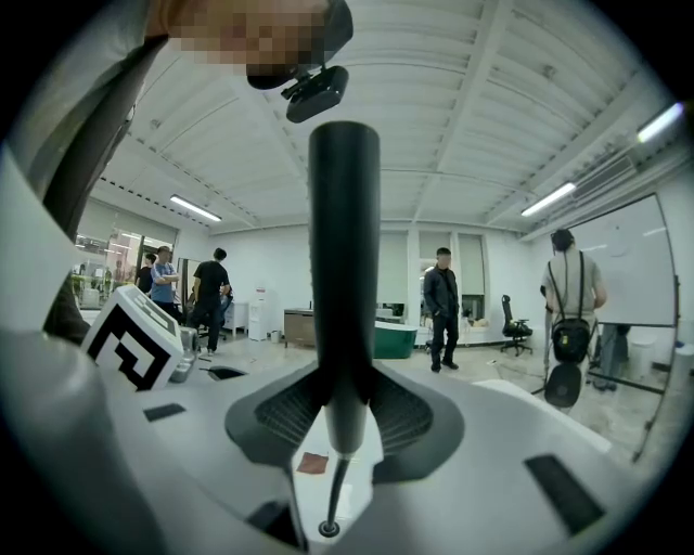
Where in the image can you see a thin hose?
[334,489]

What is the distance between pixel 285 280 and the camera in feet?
10.98

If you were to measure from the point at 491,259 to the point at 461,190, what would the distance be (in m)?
1.75

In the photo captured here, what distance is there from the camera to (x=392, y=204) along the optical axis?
2897 mm

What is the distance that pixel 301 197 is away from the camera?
2681mm

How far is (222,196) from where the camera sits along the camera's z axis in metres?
2.38

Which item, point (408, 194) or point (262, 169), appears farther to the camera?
point (408, 194)

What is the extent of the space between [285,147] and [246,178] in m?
1.08

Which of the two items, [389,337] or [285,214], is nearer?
[389,337]

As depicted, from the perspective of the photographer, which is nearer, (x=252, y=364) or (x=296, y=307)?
(x=252, y=364)

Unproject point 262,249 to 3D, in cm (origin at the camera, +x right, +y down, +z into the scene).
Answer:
(-199.2, -65.4, 346.7)

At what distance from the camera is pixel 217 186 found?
210.1 centimetres

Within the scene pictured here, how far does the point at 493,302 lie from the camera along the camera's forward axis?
2.76 metres

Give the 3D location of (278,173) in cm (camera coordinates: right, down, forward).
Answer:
(-104.5, -152.8, 203.9)

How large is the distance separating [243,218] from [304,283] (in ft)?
6.31

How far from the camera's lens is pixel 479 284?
9.861ft

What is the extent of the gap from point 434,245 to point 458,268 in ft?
2.26

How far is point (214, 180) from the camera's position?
6.354 feet
